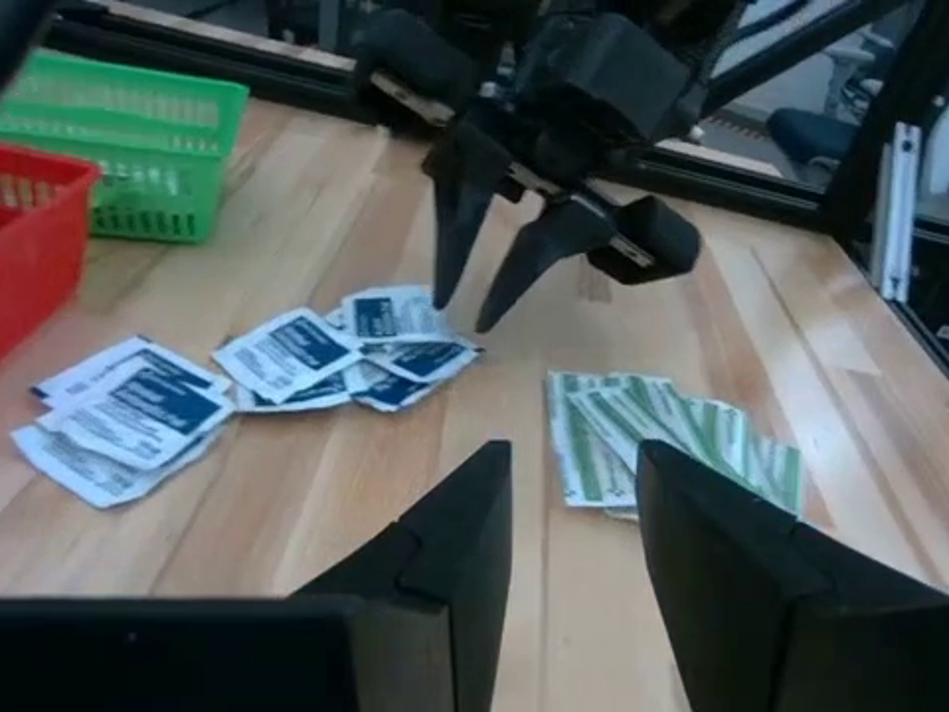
Input: To tow the red basket seen at 22,260 closer to the centre of the photo, which side of it should the rope be tied to, left or right?
A) left B) right
Output: B
Input: Sweeping your eyes across from the left edge, would the small white packet seen at 293,349 be seen before or after the midpoint?
A) after B) before
Output: B
